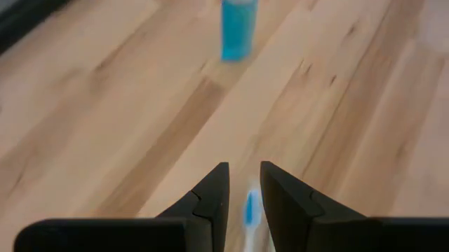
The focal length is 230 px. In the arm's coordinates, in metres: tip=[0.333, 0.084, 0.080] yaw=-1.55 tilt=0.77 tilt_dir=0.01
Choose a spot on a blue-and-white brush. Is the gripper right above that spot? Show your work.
Blue-and-white brush: at (249, 208)
Spot straight below the gripper: (237, 193)
Offset right in the image: about 0.010 m
Offset up in the image: about -0.012 m
Image right, in the arm's axes = (cos(yaw), sin(yaw)) = (cos(-1.55), sin(-1.55)) = (0.021, -1.000)
Image up, in the arm's axes = (-sin(yaw), cos(yaw)) = (1.000, 0.021)
Move = offset right * image right + offset up * image up = 0.010 * (0.021, -1.000) + (-0.012) * (1.000, 0.021) = (-0.012, -0.010) m
Goal = tip + move = (0.333, 0.084) + (-0.012, -0.010) = (0.321, 0.074) m
Length of the move = sqrt((-0.012)^2 + (-0.010)^2) = 0.016 m
Lined up (within 0.02 m)? 0.016 < 0.02, so yes
